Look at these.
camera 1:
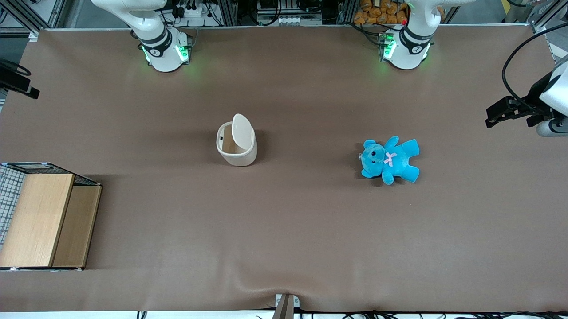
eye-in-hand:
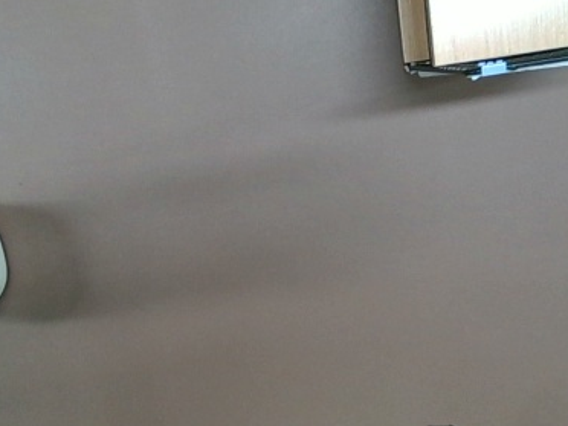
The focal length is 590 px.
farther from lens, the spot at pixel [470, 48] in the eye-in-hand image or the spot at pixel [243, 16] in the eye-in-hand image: The spot at pixel [243, 16] in the eye-in-hand image.
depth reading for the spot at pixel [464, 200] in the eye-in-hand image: 64.0 cm.
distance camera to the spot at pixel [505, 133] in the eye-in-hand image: 62.0 cm.
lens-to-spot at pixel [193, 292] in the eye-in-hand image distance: 68.0 cm.
